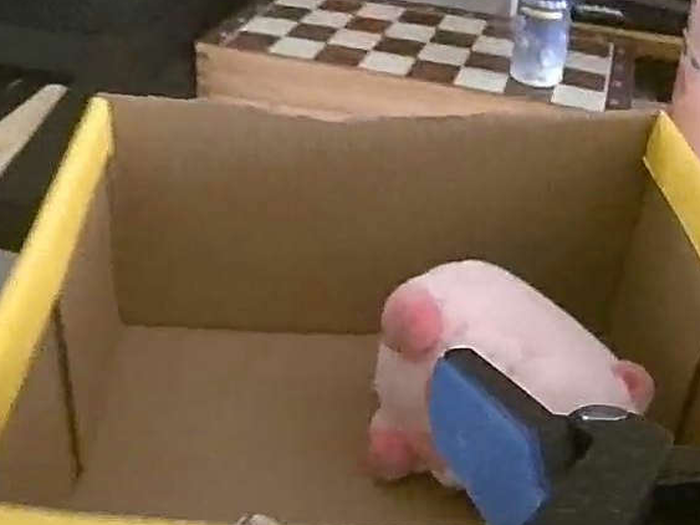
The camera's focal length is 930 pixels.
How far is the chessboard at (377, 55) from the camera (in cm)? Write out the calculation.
Physical size ≈ 28.8 cm
Opposite edges: (202, 44), (633, 73)
Size in the image = √((633 - 202)² + (73 - 44)²) = 432 px
Depth = focal length × physical size / size in the image = 930 × 28.8 / 432 = 62.0 cm
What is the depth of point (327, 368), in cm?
39.3
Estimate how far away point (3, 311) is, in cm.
24.8
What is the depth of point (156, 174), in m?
0.384
